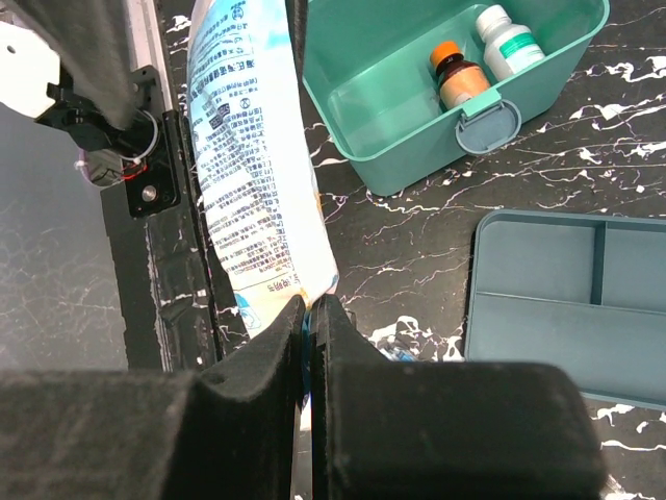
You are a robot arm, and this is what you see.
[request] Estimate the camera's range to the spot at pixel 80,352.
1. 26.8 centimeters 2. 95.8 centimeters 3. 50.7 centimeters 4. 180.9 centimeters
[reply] 3.
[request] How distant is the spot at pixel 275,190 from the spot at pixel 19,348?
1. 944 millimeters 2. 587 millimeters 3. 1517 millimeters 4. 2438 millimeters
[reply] 2.
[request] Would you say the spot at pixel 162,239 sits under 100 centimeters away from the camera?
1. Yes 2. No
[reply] 1.
